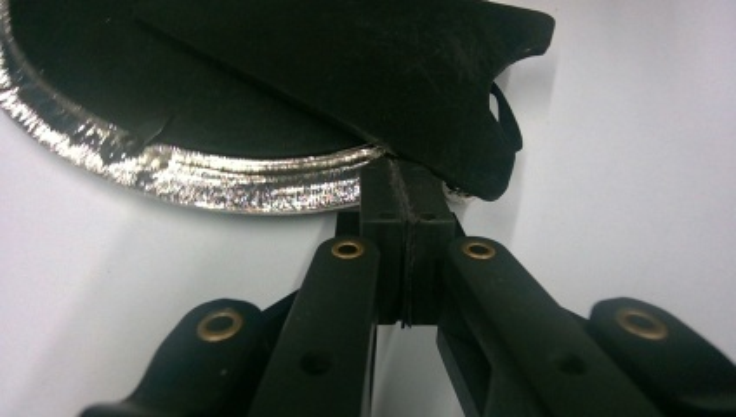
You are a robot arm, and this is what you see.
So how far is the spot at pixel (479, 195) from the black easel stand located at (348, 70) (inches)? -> ~2 in.
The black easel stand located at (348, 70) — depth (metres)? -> ~0.11 m.
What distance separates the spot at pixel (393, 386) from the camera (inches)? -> ~4 in.
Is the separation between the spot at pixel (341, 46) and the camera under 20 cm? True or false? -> True.
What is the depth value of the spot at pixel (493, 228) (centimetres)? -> ~11 cm.
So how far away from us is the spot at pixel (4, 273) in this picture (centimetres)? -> ~10 cm.
